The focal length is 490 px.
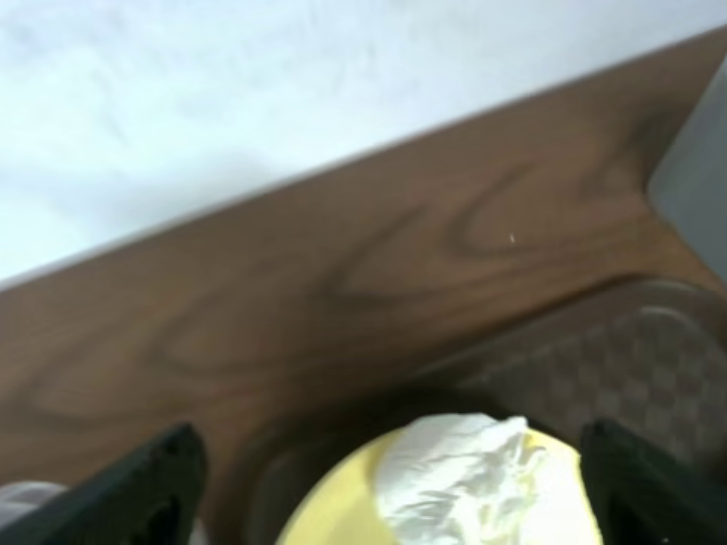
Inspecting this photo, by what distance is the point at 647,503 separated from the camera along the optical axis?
0.065 meters

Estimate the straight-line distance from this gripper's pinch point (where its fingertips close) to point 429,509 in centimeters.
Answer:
13.9

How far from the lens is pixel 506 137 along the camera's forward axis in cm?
37.2

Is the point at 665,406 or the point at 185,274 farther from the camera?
the point at 185,274

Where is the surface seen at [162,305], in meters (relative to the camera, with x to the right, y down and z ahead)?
(-0.133, 0.022, 0.332)

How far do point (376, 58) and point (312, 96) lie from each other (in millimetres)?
49

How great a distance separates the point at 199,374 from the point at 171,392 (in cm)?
1.8

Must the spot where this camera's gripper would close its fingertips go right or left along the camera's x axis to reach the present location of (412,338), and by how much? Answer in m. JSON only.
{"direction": "right", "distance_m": 0.025}

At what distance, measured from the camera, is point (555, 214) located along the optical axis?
0.326 meters

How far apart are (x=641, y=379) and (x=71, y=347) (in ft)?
1.135

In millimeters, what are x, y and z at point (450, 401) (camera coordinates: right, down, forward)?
(48, 70, 266)

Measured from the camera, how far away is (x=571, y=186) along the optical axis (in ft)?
1.109

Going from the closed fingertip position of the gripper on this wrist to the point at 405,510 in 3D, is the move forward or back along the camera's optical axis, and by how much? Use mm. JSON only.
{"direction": "forward", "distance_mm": 120}

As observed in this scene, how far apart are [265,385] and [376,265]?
0.102 m

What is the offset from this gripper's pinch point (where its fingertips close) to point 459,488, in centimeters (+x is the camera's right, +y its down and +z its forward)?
(3.8, 6.1, 11.8)

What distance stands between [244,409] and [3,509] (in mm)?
128

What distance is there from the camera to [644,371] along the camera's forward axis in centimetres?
26.0

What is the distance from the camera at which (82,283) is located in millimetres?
353

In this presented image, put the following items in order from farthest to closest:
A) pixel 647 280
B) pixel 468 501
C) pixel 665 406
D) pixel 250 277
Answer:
pixel 250 277, pixel 647 280, pixel 665 406, pixel 468 501

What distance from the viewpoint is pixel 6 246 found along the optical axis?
1.127ft

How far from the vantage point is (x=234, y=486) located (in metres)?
0.258

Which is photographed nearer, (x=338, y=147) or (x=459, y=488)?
(x=459, y=488)

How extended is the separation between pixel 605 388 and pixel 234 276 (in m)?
0.239

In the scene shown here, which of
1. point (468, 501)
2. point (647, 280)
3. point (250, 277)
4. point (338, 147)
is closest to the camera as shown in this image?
point (468, 501)

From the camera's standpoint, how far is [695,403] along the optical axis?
0.248m

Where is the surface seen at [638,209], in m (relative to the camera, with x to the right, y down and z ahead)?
(0.185, -0.042, 0.321)

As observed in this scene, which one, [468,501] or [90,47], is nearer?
[468,501]
